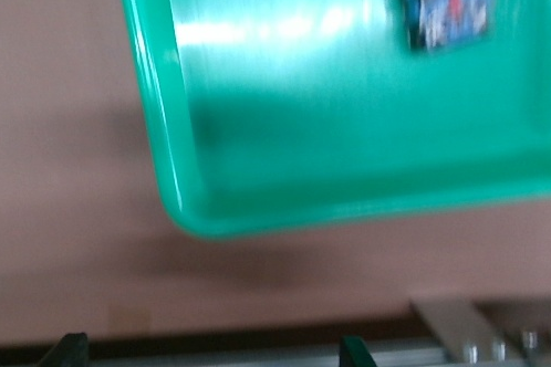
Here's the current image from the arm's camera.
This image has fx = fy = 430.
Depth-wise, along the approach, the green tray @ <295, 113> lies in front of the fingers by 100 millimeters.
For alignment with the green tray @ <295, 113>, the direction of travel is right.
